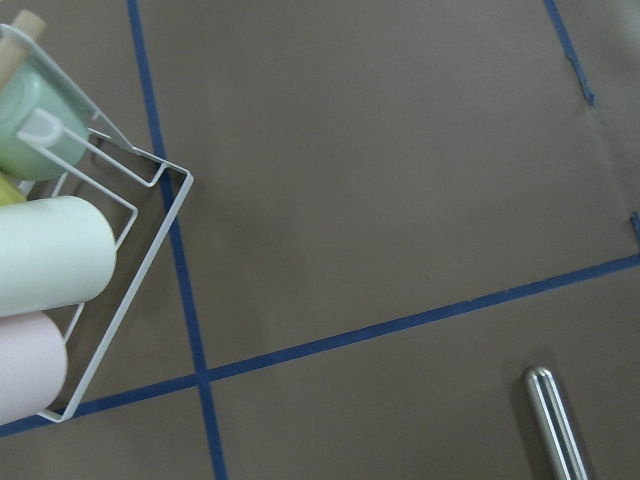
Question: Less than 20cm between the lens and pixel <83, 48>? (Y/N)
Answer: N

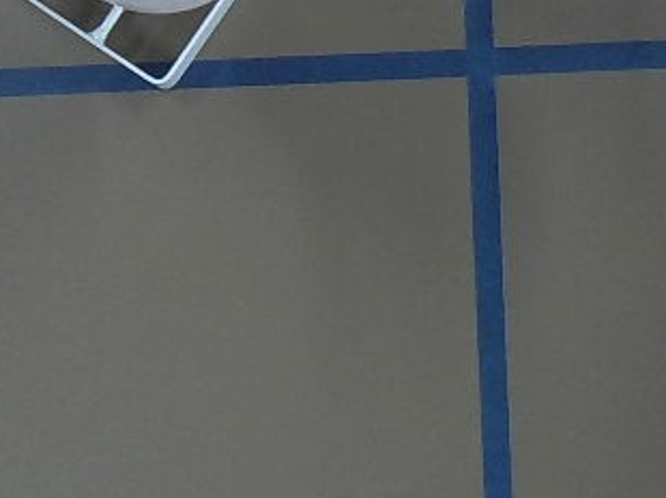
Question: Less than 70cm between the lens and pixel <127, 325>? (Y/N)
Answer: Y

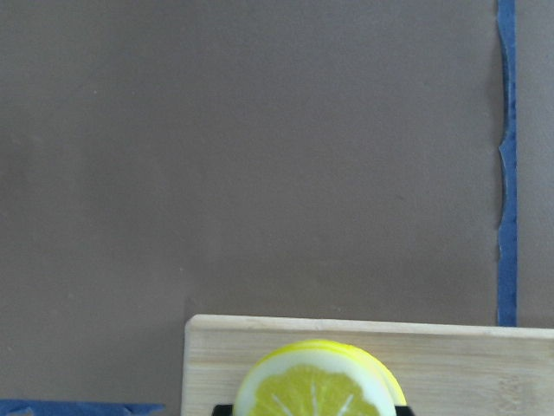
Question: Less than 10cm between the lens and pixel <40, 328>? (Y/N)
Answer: N

